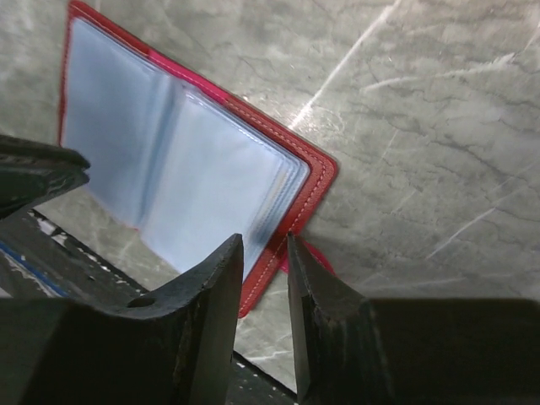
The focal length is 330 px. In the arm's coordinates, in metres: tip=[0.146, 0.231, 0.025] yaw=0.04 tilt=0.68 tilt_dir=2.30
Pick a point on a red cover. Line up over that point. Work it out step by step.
Red cover: at (323, 168)
Going straight down, the gripper lands at: (275, 232)
Error right in the image ≈ 0.021 m
Error up in the image ≈ 0.033 m
Image right, in the arm's axes = (cos(yaw), sin(yaw)) = (cos(0.04), sin(0.04)) = (0.999, 0.040)
Image up, in the arm's axes = (-sin(yaw), cos(yaw)) = (-0.040, 0.999)
Move = error right × image right + error up × image up = 0.021 × (0.999, 0.040) + 0.033 × (-0.040, 0.999) = (0.020, 0.034) m
Goal = tip + move = (0.146, 0.231) + (0.020, 0.034) = (0.166, 0.265) m
Distance to move = √(0.020² + 0.034²) = 0.039 m
Lined up already (within 0.02 m)? 0.039 ≥ 0.02, so no
